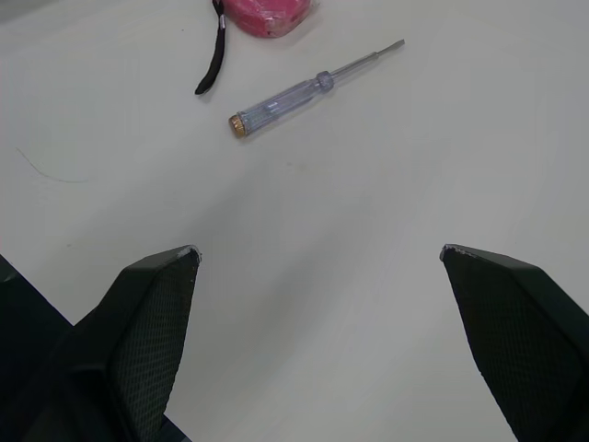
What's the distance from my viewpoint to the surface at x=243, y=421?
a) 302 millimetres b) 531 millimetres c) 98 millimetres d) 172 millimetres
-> d) 172 millimetres
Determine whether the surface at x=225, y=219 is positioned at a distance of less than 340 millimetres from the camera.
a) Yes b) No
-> a) Yes
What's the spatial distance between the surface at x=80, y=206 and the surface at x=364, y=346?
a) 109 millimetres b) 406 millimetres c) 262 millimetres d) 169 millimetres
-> d) 169 millimetres
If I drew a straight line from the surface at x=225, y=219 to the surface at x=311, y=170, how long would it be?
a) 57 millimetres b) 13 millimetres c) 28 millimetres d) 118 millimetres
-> a) 57 millimetres
